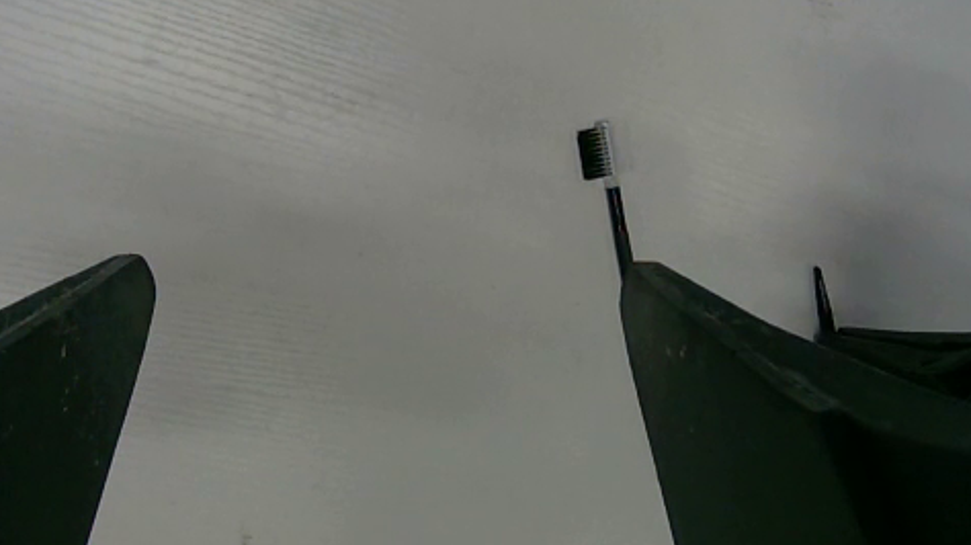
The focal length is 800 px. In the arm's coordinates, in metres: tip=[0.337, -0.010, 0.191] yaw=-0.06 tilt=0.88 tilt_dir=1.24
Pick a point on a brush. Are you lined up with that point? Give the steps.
Brush: pixel (595, 140)
Where the gripper would land if it went straight down: (268, 207)
Gap right in the image ≈ 0.140 m
Gap up in the image ≈ 0.027 m
Image right, in the arm's axes = (cos(yaw), sin(yaw)) = (cos(-0.06), sin(-0.06)) = (0.998, -0.060)
Image up, in the arm's axes = (-sin(yaw), cos(yaw)) = (0.060, 0.998)
Move = gap right × image right + gap up × image up = 0.140 × (0.998, -0.060) + 0.027 × (0.060, 0.998) = (0.141, 0.019) m
New position = tip + move = (0.337, -0.010) + (0.141, 0.019) = (0.478, 0.009) m
Distance to move = √(0.141² + 0.019²) = 0.142 m
Lined up (within 0.02 m)? 0.142 ≥ 0.02, so no
